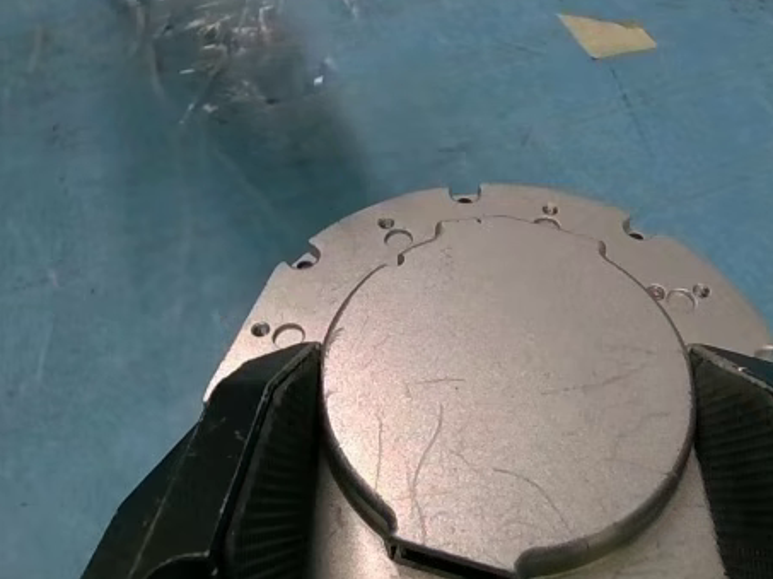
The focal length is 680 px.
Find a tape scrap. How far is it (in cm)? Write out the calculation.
Position in the image: (606, 36)
Edges: (571, 35), (656, 46)
Size in the image = √((656 - 571)² + (46 - 35)²) = 86 px
Actual size ≈ 2.9 cm
Depth = focal length · actual size / size in the image = 680 · 2.9 / 86 = 22.9 cm
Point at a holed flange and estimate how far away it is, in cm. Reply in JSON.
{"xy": [388, 239], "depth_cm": 12.0}
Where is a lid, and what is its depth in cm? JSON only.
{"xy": [505, 391], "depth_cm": 9.5}
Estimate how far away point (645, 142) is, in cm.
20.6
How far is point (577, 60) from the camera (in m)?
0.230
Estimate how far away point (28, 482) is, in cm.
15.3
